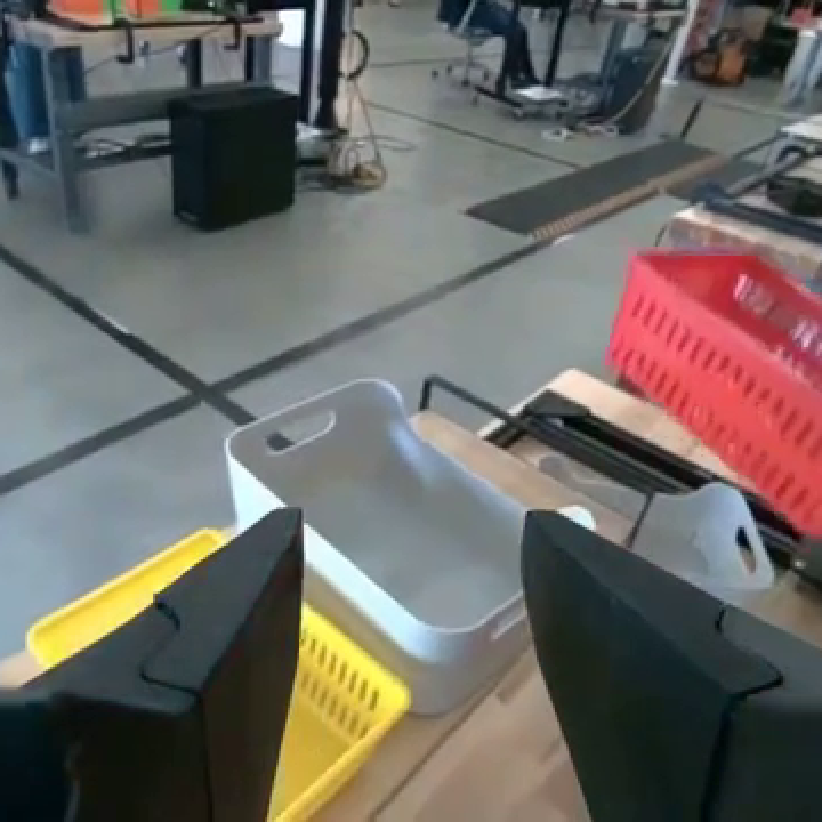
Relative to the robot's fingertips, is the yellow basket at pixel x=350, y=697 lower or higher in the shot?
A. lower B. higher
A
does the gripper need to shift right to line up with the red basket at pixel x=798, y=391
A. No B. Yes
B
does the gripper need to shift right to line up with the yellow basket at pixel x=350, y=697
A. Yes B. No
B
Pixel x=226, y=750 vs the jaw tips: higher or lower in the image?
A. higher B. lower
B
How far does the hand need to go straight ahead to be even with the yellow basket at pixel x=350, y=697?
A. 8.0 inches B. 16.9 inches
A
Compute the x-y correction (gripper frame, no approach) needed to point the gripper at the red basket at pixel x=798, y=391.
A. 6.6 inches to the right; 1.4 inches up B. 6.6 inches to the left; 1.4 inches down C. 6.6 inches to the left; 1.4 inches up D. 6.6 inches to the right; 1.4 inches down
D
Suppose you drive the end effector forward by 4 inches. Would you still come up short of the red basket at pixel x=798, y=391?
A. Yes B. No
A
